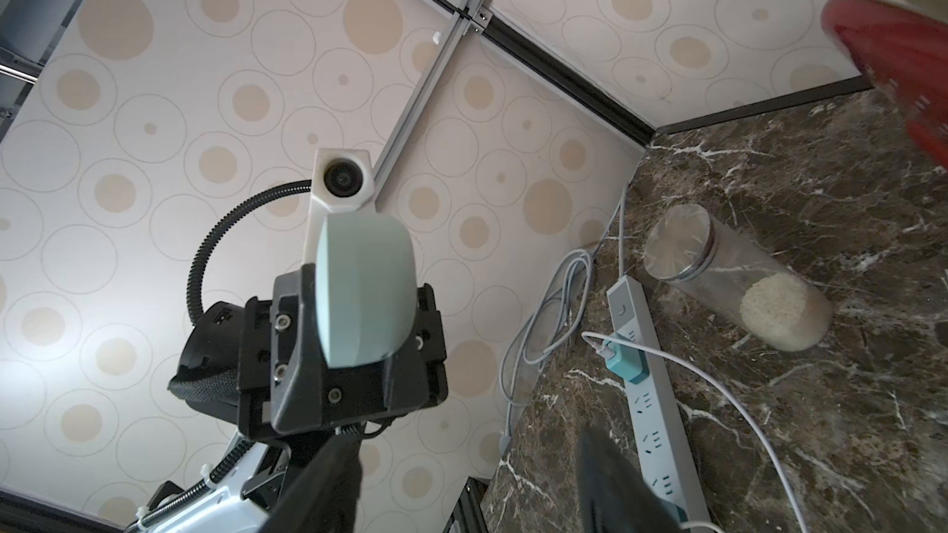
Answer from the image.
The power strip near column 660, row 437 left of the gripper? No.
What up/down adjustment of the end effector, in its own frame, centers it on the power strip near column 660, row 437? Move 0.292m down.
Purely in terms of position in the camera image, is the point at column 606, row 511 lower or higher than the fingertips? In the camera image, the point at column 606, row 511 appears lower than the fingertips.
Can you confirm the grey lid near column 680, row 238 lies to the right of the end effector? Yes.
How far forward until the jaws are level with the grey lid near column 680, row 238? Roughly 0.245m.
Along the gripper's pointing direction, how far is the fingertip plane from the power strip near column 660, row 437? Something like 0.224m.
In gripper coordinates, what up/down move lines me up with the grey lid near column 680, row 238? Shift 0.082m down.
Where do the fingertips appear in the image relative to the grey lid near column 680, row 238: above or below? The fingertips appear below the grey lid near column 680, row 238 in the image.
